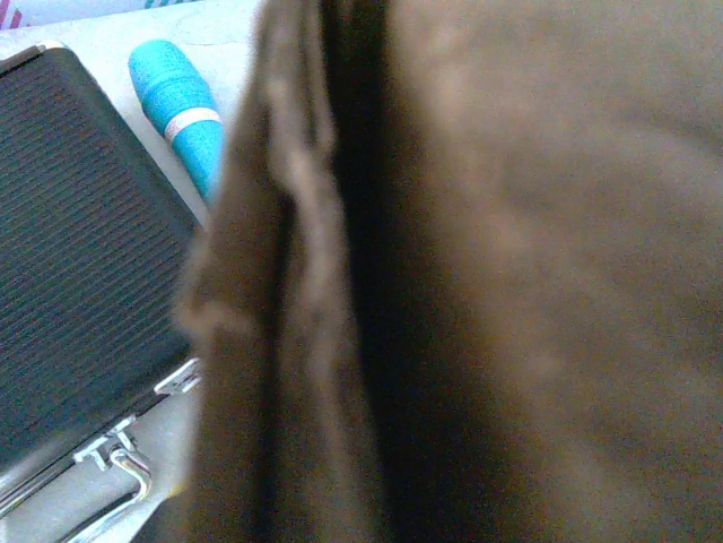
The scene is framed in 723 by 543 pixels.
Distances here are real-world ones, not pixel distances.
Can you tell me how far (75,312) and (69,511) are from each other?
12.0cm

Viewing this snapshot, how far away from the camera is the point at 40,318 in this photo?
20.7 cm

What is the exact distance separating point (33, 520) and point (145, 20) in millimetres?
344

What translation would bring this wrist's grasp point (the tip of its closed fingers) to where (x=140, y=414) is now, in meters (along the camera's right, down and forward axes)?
(-0.117, 0.041, 0.145)

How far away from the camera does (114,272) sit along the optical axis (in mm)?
215

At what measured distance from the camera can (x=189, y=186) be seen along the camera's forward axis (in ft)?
0.94

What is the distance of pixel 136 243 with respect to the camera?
219mm

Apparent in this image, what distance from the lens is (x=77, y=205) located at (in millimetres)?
224

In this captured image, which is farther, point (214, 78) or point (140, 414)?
point (214, 78)

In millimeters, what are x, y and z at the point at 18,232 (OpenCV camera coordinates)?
(-167, -20, 218)

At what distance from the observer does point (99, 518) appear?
0.769ft

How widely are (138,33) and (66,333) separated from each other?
0.25 m

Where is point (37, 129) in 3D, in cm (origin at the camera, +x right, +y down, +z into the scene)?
(-17.0, -7.7, 23.5)

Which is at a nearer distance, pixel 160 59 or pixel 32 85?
pixel 32 85

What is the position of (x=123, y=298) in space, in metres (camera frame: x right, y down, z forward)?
(-0.111, 0.012, 0.211)

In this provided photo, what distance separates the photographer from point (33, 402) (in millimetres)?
197

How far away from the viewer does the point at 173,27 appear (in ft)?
1.11

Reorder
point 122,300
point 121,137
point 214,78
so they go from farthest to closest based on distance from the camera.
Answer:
point 214,78 → point 121,137 → point 122,300

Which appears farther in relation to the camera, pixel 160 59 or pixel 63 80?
pixel 160 59

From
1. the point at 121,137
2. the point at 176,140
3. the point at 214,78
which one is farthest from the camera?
the point at 214,78

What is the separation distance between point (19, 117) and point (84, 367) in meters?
0.14

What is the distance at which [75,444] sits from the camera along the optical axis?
0.21 m

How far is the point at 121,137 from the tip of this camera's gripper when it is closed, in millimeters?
220

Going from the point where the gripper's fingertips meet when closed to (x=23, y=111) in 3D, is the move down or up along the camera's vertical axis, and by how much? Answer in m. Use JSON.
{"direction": "up", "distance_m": 0.122}

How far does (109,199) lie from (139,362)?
86 mm

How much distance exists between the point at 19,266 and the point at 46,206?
0.107ft
